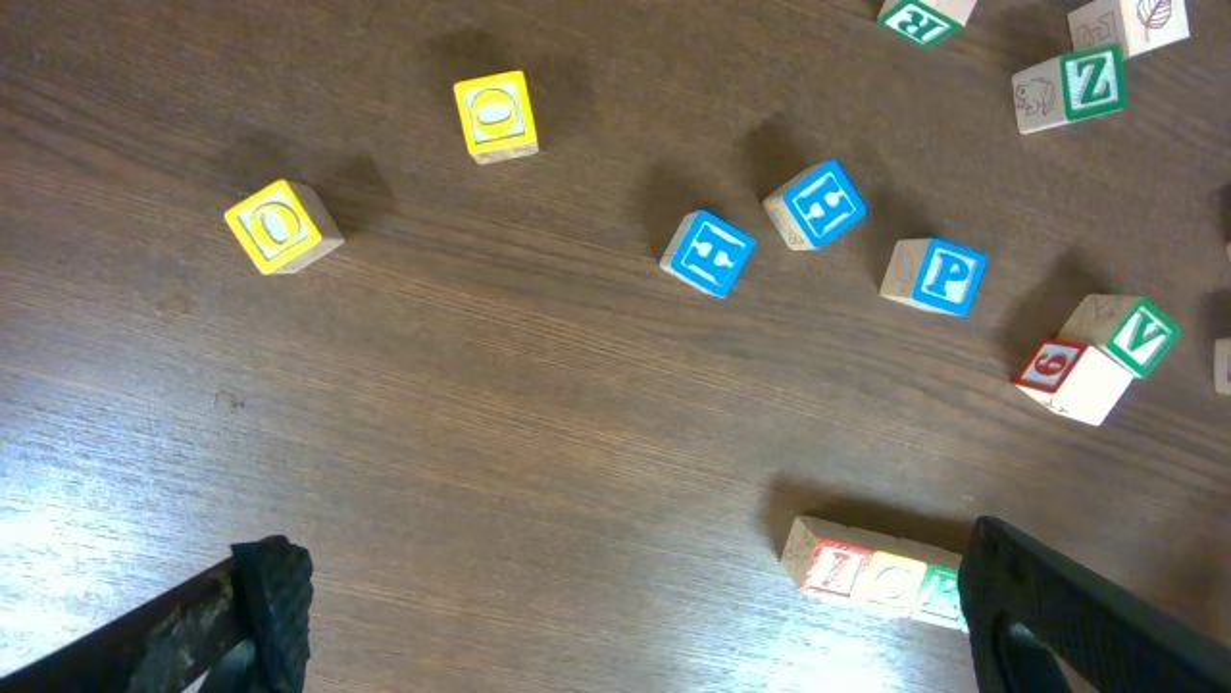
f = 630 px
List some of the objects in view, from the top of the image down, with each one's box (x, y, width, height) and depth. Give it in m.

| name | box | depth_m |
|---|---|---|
| wooden alphabet block | [1012, 44, 115, 91] | 0.285 |
| green letter block | [1060, 44, 67, 77] | 0.285 |
| yellow letter block | [454, 71, 85, 93] | 0.264 |
| wooden alphabet block | [762, 160, 105, 90] | 0.282 |
| wooden alphabet block | [225, 179, 119, 96] | 0.263 |
| wooden alphabet block | [660, 210, 96, 88] | 0.280 |
| wooden alphabet block | [881, 239, 106, 79] | 0.291 |
| blue letter block | [912, 239, 75, 77] | 0.292 |
| wooden alphabet block | [1058, 295, 123, 82] | 0.303 |
| green letter block | [1106, 298, 75, 79] | 0.304 |
| wooden alphabet block | [1016, 339, 117, 86] | 0.304 |
| wooden alphabet block | [781, 516, 185, 113] | 0.307 |
| yellow letter block | [852, 551, 75, 65] | 0.311 |

